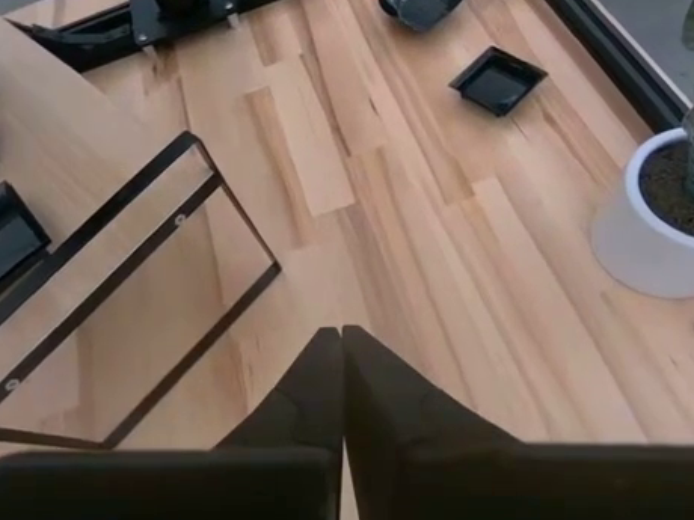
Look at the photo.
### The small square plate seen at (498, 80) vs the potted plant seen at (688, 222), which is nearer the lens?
The potted plant

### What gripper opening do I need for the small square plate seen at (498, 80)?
Roughly 56 mm

